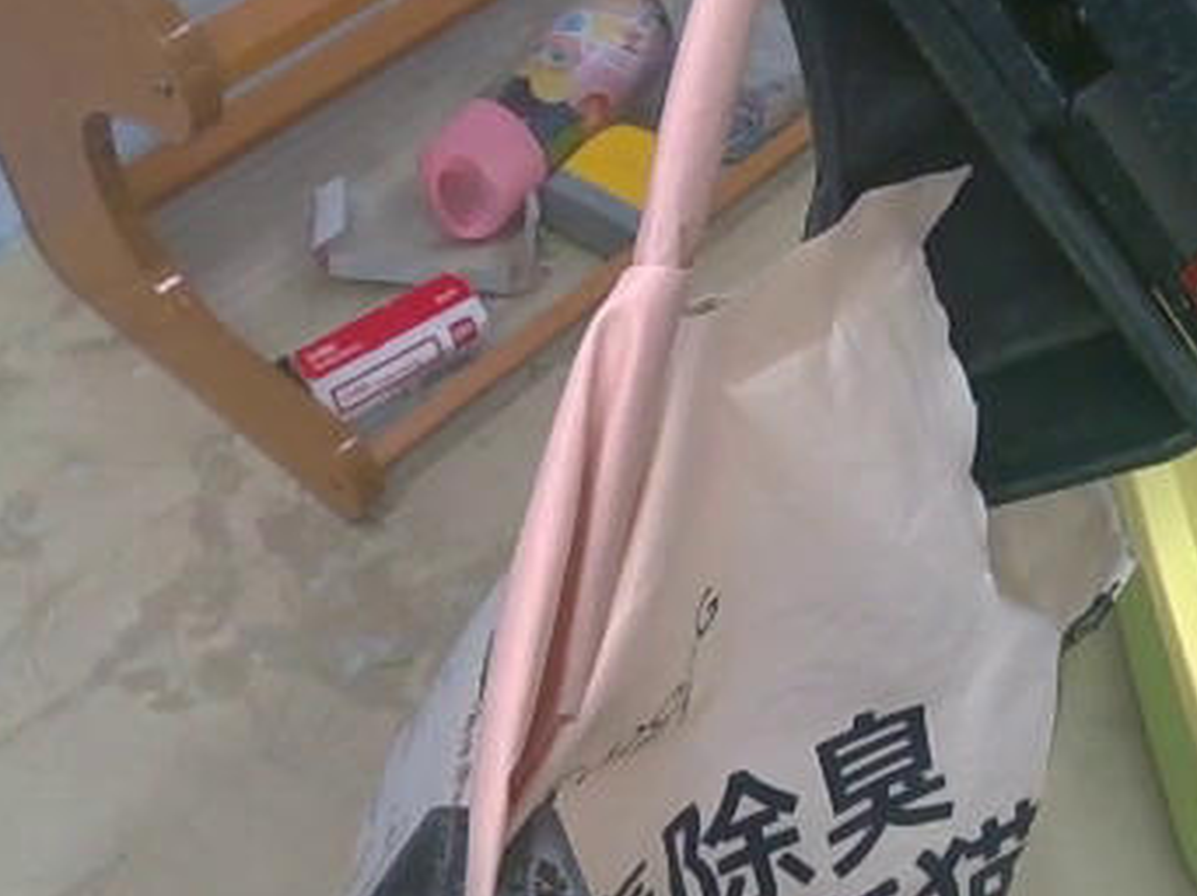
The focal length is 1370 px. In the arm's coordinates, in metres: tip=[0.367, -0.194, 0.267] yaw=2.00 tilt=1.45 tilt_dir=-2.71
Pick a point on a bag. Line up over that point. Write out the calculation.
Bag: at (757, 652)
Spot straight below the gripper: (495, 842)
Gap right in the image ≈ 0.034 m
Gap up in the image ≈ 0.035 m
Image right, in the arm's axes = (cos(yaw), sin(yaw)) = (cos(2.00), sin(2.00)) = (-0.416, 0.909)
Image up, in the arm's axes = (-sin(yaw), cos(yaw)) = (-0.909, -0.416)
Move = gap right × image right + gap up × image up = 0.034 × (-0.416, 0.909) + 0.035 × (-0.909, -0.416) = (-0.046, 0.016) m
New position = tip + move = (0.367, -0.194) + (-0.046, 0.016) = (0.321, -0.178) m
Distance to move = √((-0.046)² + 0.016²) = 0.049 m
Already lined up (within 0.02 m)? 0.049 ≥ 0.02, so no
